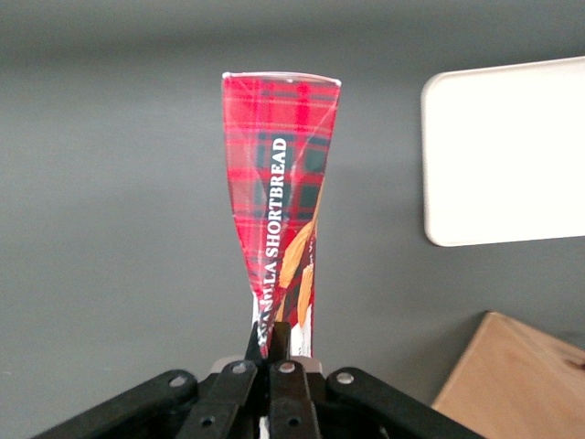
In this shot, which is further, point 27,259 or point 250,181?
point 27,259

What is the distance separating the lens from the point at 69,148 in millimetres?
582

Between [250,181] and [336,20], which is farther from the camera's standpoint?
[336,20]

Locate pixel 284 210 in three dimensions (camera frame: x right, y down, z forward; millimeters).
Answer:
(-4, -5, 121)

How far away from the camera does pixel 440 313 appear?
604 millimetres

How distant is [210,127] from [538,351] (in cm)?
57.1

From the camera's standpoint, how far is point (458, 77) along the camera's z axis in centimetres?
51.6

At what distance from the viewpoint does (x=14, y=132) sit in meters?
0.58

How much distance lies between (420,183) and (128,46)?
0.50m

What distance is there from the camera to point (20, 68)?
0.56 metres

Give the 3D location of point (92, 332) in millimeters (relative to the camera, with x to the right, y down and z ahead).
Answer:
(-378, 202, 659)

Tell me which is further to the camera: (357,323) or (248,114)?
(357,323)

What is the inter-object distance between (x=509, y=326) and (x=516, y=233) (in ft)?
0.48

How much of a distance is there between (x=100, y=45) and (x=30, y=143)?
202 millimetres

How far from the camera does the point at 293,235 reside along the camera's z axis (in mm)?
122

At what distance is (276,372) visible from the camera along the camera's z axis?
0.11m

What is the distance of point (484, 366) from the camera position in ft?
1.80

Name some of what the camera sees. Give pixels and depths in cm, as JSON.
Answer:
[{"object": "tray", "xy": [507, 151], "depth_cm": 53.6}, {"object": "box", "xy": [279, 197], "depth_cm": 12.0}]
